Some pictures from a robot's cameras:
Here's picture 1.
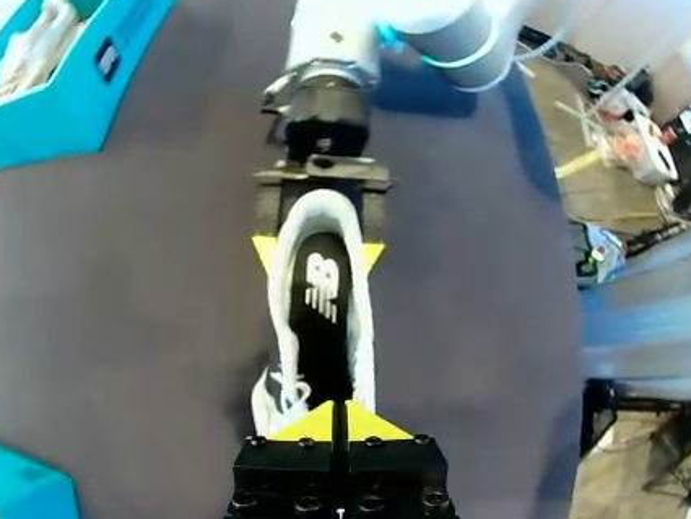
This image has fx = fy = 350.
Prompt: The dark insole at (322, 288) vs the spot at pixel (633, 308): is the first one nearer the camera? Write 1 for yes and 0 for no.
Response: 1

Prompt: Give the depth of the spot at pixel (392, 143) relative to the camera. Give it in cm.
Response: Somewhere near 40.7 centimeters.

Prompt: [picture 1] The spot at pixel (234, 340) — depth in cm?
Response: The depth is 32.0 centimeters.

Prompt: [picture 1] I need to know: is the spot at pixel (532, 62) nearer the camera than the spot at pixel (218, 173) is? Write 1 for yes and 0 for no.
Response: 0

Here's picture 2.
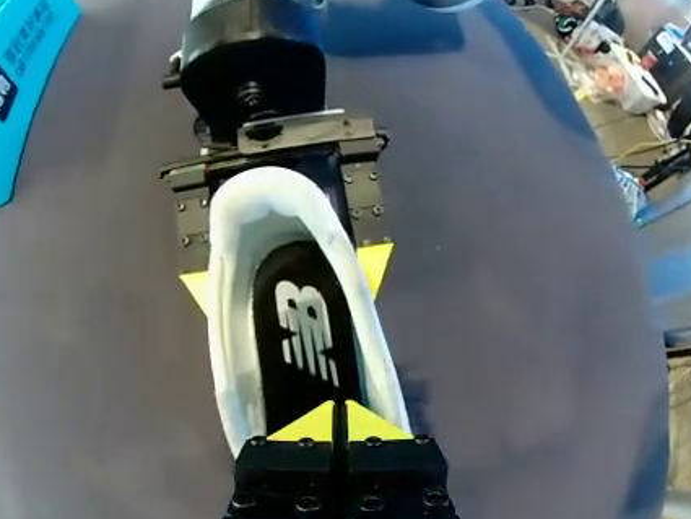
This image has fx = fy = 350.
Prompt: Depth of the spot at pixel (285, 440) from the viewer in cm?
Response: It's 8.6 centimeters away.

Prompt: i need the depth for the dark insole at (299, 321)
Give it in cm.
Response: It's roughly 18.4 centimeters from the lens.

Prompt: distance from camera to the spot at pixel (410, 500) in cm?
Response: 6.6 centimeters from the camera.

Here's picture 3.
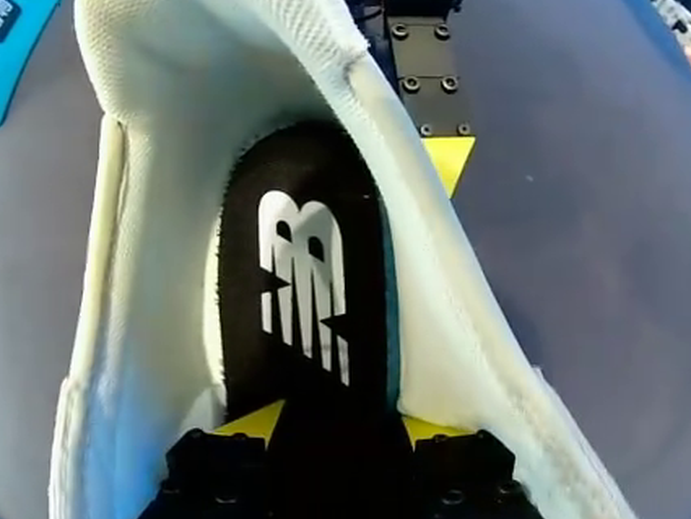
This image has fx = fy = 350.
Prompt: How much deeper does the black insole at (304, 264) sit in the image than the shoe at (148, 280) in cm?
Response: The black insole at (304, 264) is farther by 2.9 centimeters.

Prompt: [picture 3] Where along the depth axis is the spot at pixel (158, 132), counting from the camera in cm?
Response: Around 6.8 centimeters.

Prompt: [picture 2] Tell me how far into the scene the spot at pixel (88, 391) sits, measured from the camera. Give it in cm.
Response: The spot at pixel (88, 391) sits about 19.2 centimeters away.

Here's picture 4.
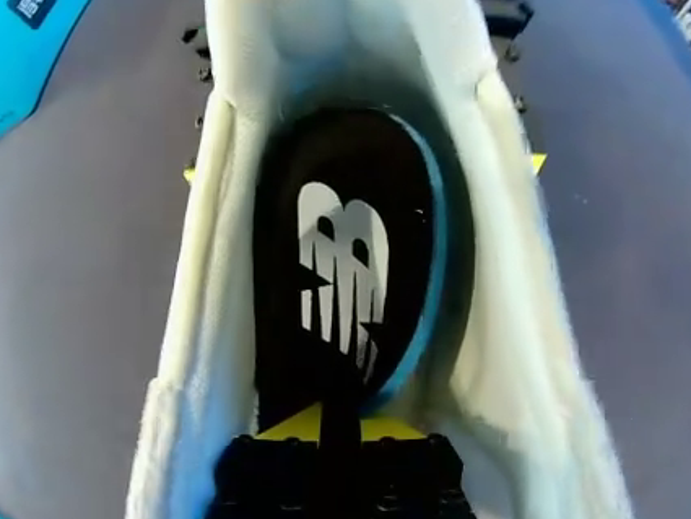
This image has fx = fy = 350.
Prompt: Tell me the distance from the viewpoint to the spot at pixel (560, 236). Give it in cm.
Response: Close to 14.0 centimeters.

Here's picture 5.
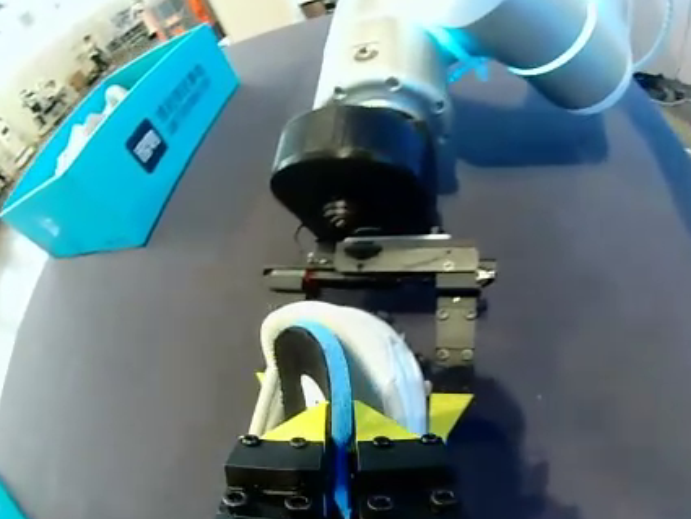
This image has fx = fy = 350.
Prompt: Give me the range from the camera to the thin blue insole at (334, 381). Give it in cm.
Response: Close to 10.3 centimeters.

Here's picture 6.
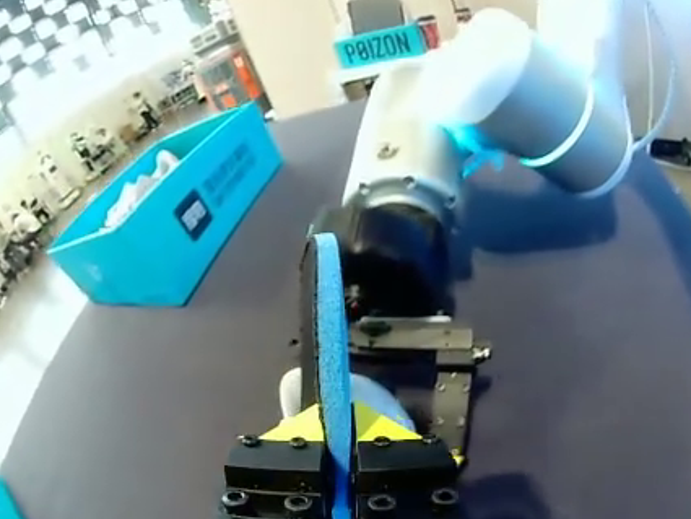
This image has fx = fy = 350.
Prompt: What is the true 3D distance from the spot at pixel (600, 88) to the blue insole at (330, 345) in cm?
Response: Somewhere around 28.3 centimeters.

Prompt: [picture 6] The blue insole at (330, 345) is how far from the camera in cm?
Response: The depth is 9.9 centimeters.

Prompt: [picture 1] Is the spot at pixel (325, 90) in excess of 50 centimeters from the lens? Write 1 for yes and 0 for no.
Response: 0

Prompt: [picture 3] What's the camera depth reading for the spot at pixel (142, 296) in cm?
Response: The spot at pixel (142, 296) sits about 7.3 centimeters away.

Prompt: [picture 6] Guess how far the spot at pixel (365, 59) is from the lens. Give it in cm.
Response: 142.1 centimeters or so.

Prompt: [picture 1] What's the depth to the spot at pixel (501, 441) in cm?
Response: Estimated at 32.4 centimeters.

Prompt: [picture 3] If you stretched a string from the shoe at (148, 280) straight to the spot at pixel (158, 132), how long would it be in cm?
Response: About 3.6 centimeters, straight-line.

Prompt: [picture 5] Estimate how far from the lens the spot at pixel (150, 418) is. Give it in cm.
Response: 23.9 centimeters, roughly.

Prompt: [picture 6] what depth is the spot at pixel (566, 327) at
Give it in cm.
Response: Close to 23.2 centimeters.

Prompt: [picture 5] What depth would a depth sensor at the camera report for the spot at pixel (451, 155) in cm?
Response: 30.4 centimeters or so.

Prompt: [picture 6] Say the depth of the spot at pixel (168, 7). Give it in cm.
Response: Its depth is about 528.4 centimeters.

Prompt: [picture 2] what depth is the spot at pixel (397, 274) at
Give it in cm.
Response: Around 23.4 centimeters.

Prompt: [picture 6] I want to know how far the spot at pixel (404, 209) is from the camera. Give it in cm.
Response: The spot at pixel (404, 209) sits about 22.2 centimeters away.

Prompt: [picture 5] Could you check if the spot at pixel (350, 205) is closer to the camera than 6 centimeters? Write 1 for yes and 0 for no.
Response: 0

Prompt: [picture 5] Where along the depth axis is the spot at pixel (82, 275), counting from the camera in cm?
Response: That's 38.3 centimeters.

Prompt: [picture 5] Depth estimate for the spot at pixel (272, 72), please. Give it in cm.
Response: It's about 53.5 centimeters away.

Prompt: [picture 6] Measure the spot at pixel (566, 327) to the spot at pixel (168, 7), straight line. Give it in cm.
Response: I get 857.4 centimeters.

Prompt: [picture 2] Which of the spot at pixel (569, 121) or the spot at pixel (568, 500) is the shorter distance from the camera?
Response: The spot at pixel (568, 500) is the nearer one.

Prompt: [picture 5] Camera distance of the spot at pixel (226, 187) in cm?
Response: Maybe 37.4 centimeters.

